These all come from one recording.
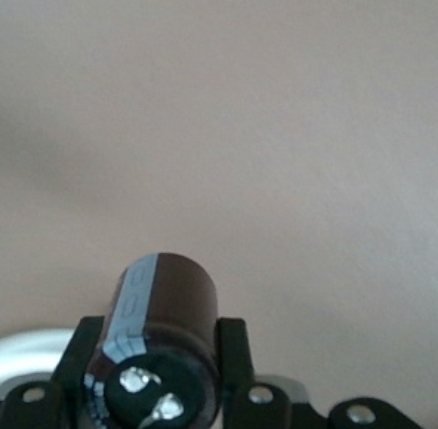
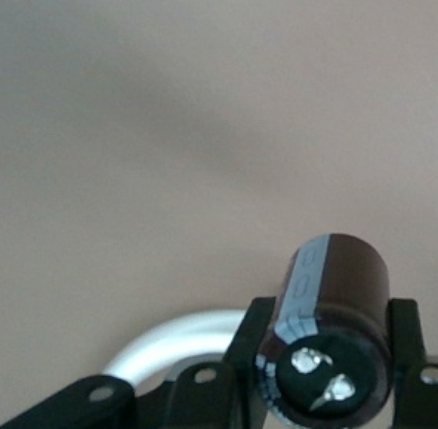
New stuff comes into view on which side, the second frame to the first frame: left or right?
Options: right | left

right

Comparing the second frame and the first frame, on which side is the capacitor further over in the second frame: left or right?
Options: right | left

right

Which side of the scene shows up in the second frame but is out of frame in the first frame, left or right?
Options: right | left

left

